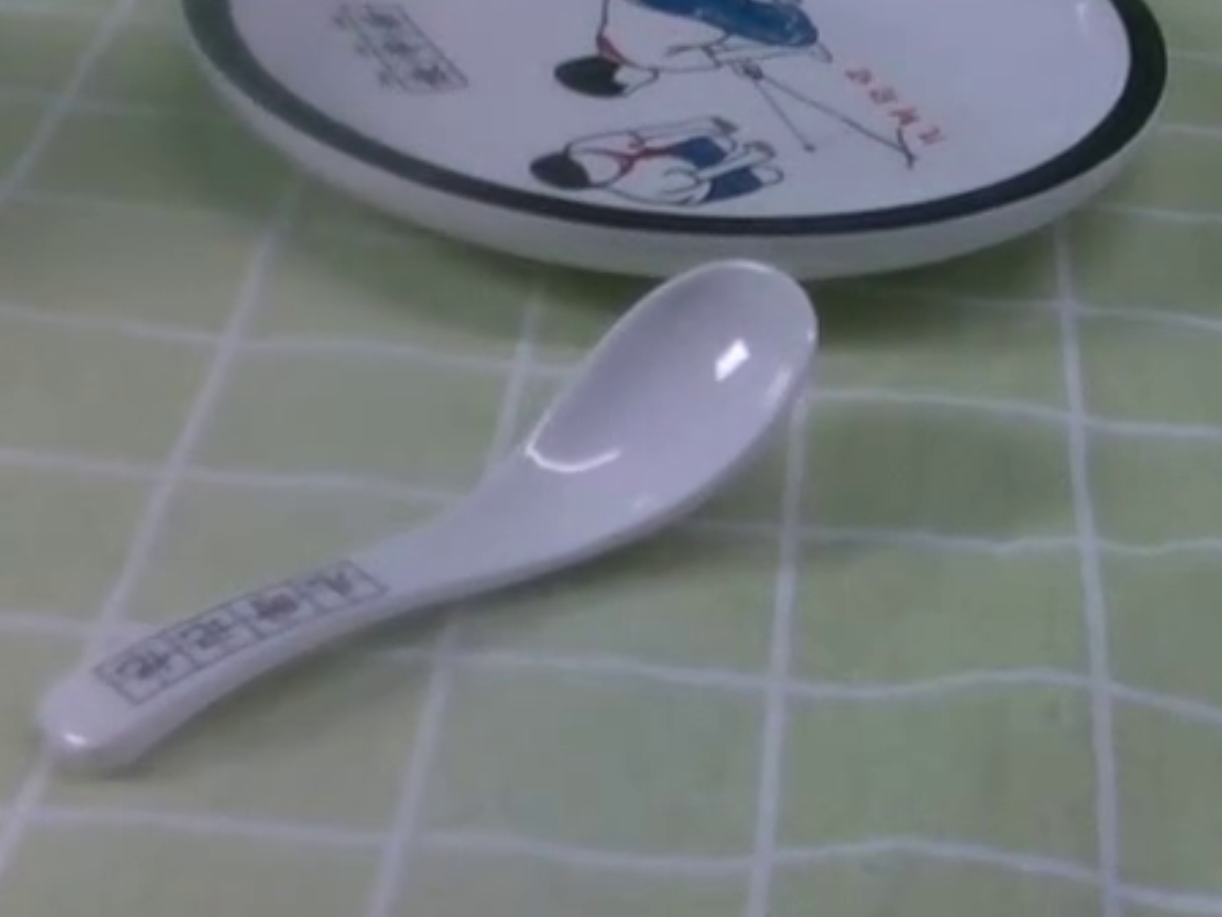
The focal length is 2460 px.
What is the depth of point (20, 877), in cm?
31.1
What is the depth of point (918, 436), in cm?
41.9
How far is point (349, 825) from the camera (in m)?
0.326
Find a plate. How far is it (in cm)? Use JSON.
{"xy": [654, 50], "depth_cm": 49.9}
